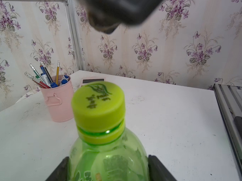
To face the yellow-green cap @ (98, 106) head-on, the hand should translate one centimetre left and five centimetres up.
To reach the pink pen cup @ (57, 101), the hand has to go left.
The pink pen cup @ (57, 101) sits thirty-five centimetres from the camera.
